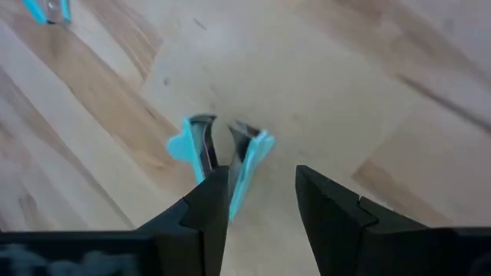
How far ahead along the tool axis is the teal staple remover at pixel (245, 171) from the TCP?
1.9 centimetres
